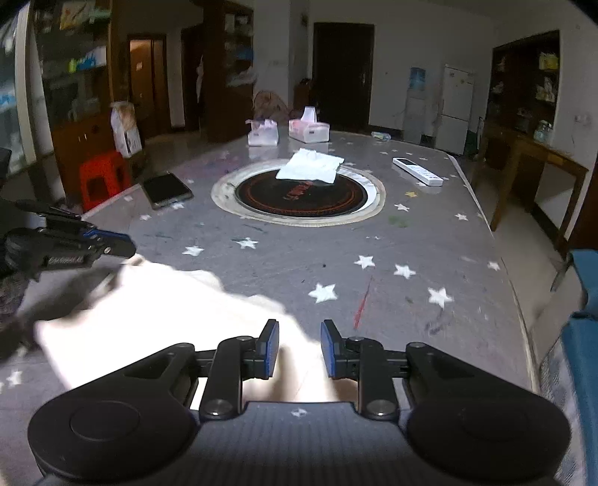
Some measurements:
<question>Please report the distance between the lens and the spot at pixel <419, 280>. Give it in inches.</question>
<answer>around 11.2 in</answer>
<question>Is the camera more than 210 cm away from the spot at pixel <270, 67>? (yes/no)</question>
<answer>yes</answer>
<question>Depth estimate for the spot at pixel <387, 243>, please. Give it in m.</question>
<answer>around 0.343 m</answer>
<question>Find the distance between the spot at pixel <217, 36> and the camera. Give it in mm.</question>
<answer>around 2678 mm</answer>
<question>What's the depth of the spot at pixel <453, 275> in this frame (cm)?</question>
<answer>around 29.3 cm</answer>
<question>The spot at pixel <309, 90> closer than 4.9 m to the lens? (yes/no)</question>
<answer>yes</answer>
